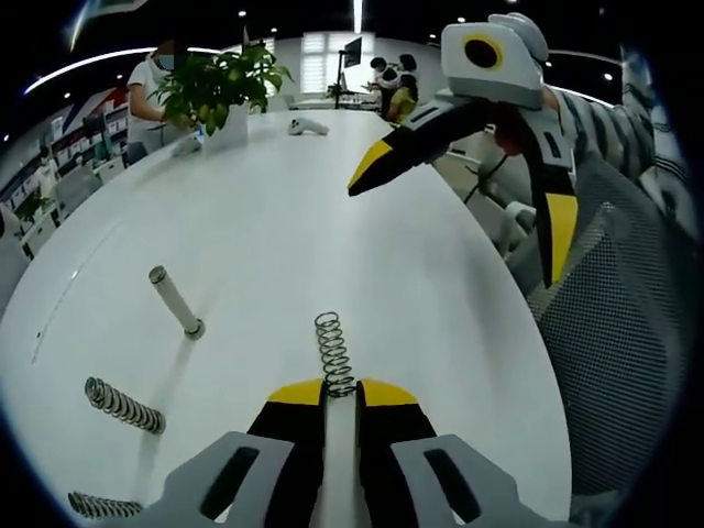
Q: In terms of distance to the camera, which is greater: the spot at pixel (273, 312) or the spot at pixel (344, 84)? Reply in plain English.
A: The spot at pixel (344, 84), it's more distant.
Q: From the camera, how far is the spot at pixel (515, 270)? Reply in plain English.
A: That's 201 mm.
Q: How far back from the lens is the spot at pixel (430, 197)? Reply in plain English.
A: Somewhere near 306 mm.
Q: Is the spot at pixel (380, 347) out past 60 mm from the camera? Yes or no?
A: Yes.
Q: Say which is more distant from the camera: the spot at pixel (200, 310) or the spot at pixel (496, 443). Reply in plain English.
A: The spot at pixel (200, 310) is further away.
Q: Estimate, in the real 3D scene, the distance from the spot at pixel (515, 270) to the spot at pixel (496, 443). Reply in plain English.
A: The distance is about 179 mm.
